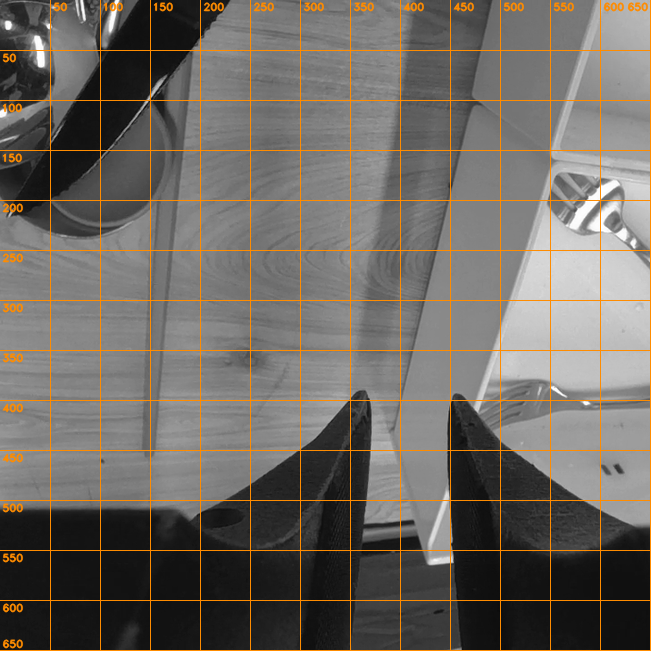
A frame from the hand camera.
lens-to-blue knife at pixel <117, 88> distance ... 17.0 cm
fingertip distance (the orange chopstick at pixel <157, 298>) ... 12.8 cm
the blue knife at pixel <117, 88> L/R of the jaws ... left
